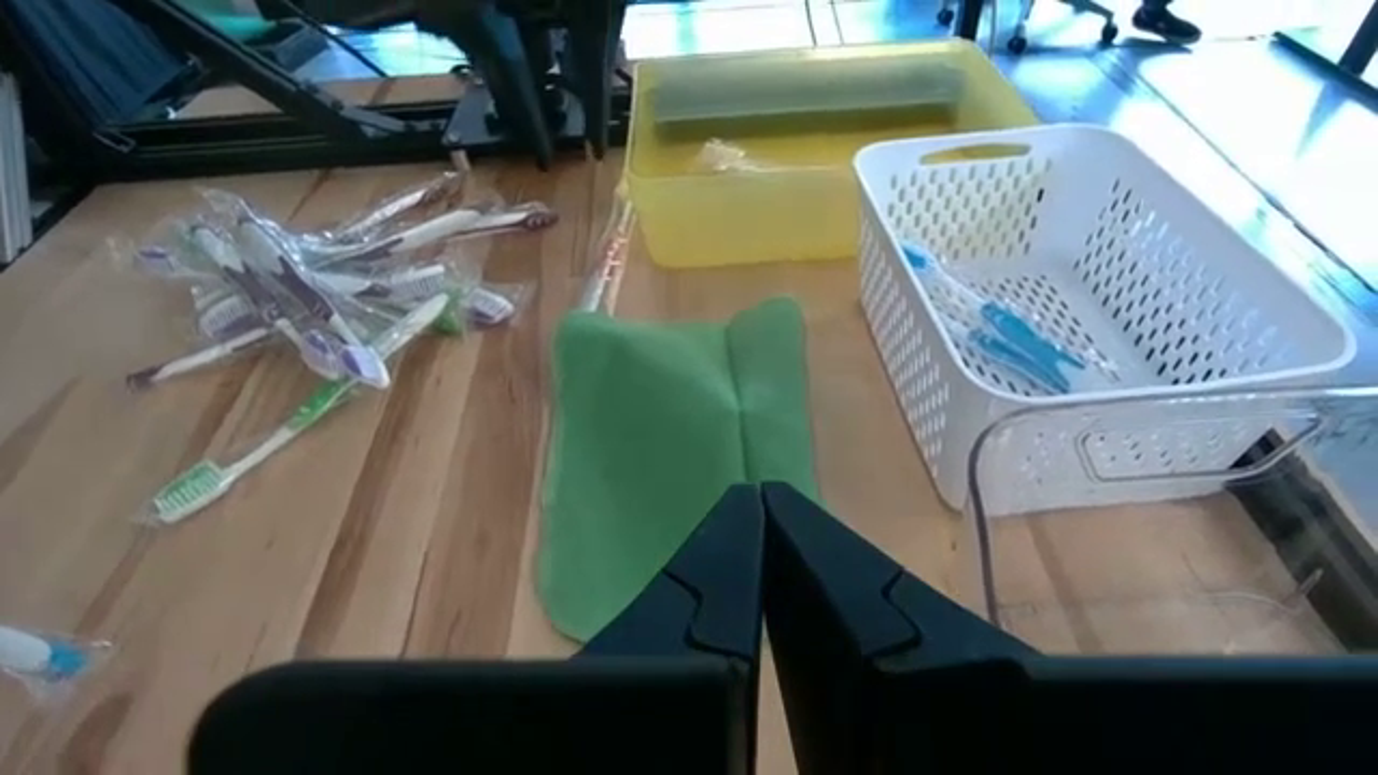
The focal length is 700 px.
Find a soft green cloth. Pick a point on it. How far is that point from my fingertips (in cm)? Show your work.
Where the fingertips would meet: at (770, 504), depth ≈ 10.9 cm
Soft green cloth: at (681, 395), depth ≈ 34.7 cm
Forward = object depth - fingertip depth = 34.7 - 10.9 = 23.8 cm
Right of the fingertips ≈ -2.1 cm
Down from the fingertips ≈ -1.4 cm
Total distance = √(forward² + right² + down²) = √(23.8² + (-2.1)² + (-1.4)²) = 23.9 cm
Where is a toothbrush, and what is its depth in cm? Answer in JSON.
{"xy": [194, 491], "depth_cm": 32.6}
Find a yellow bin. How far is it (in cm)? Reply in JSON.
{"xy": [802, 106], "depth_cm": 53.6}
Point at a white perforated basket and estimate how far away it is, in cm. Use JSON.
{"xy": [1060, 222], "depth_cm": 38.3}
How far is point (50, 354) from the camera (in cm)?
41.3
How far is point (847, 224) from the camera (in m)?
0.41
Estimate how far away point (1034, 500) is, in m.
0.28
